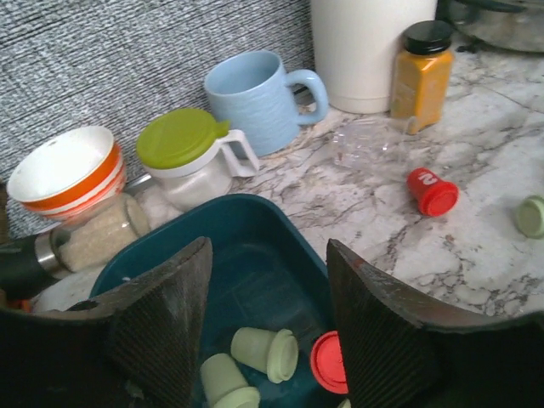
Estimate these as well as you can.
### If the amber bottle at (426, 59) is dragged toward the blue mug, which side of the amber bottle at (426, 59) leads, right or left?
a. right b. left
b.

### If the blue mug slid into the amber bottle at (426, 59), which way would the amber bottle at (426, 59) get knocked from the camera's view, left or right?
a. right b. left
a.

